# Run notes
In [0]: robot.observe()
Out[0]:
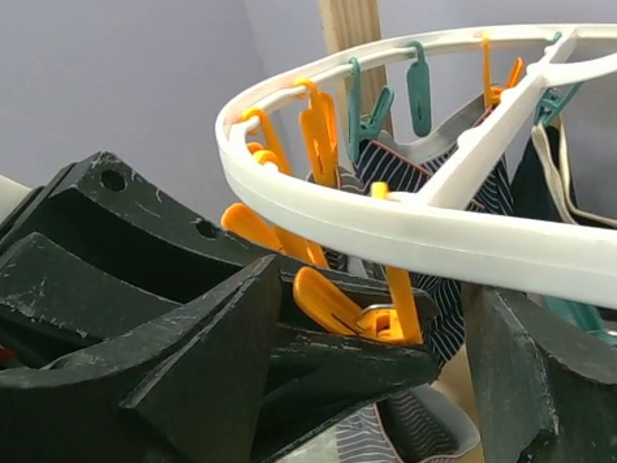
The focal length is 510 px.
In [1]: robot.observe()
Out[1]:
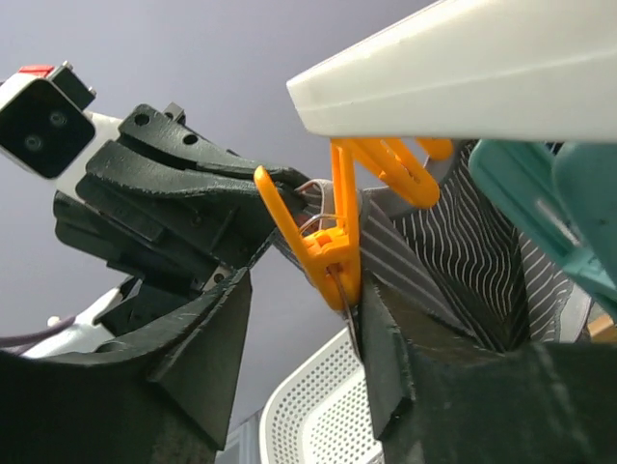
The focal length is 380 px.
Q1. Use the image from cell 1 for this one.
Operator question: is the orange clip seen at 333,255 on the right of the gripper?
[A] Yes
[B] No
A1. A

